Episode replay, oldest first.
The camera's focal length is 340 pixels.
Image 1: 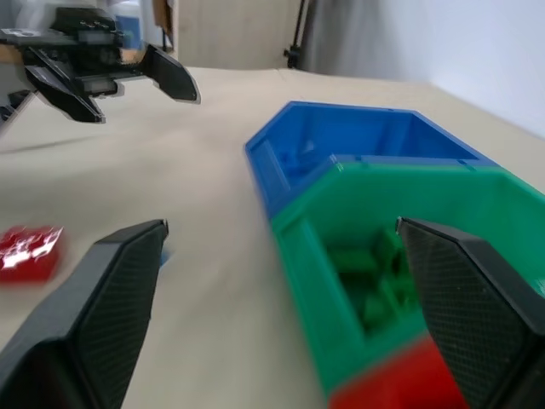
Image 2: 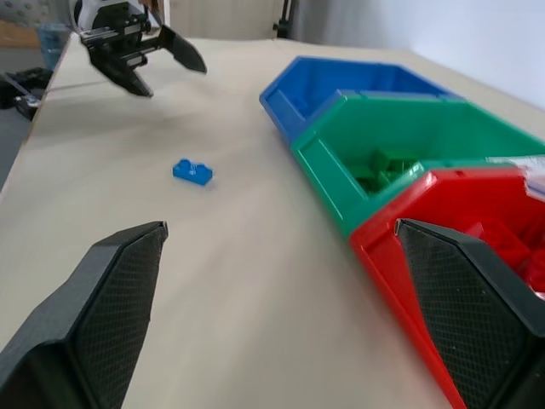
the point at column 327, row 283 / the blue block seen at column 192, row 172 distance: 146mm
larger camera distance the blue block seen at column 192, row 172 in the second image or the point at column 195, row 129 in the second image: the point at column 195, row 129 in the second image
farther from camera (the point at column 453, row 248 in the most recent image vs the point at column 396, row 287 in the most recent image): the point at column 396, row 287 in the most recent image
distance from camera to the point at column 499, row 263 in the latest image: 70mm
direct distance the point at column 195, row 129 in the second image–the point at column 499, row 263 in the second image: 336mm
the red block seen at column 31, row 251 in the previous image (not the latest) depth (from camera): 202mm
